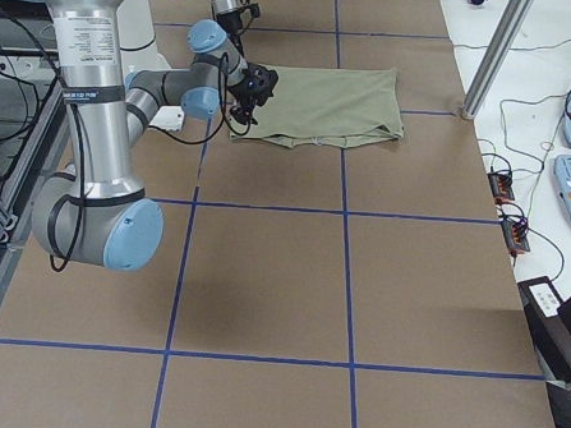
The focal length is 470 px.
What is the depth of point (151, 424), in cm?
93.6
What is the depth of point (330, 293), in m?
1.099
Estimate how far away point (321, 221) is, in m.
1.219
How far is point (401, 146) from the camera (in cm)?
137.7
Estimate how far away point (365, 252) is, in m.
1.164
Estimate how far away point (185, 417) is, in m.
0.947
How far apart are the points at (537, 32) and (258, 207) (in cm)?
146.2
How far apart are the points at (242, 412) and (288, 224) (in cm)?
47.3
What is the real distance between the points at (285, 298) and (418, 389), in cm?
33.7
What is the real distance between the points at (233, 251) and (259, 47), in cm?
82.9
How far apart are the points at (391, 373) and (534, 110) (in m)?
1.150
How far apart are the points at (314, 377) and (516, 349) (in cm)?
44.7
